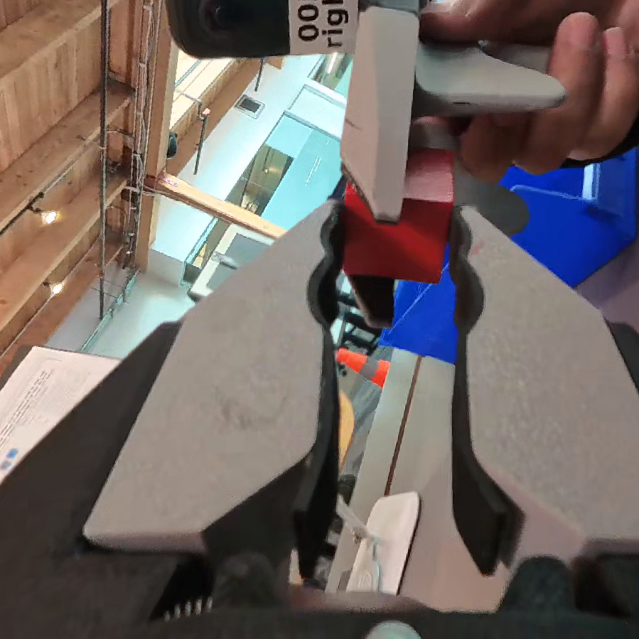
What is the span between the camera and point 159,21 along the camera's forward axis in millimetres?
4785

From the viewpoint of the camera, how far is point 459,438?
0.075m

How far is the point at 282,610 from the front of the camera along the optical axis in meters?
0.058

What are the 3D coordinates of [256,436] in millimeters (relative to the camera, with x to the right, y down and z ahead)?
(-7, 15, 79)

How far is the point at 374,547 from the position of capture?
0.654 meters

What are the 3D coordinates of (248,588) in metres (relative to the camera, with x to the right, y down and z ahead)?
(-0.006, 0.026, 0.063)

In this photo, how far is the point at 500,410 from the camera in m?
0.077

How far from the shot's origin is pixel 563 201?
365mm

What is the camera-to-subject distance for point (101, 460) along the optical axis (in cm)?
7.9

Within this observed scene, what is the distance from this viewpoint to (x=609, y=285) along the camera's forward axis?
15.53 inches

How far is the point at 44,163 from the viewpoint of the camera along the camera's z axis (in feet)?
16.875
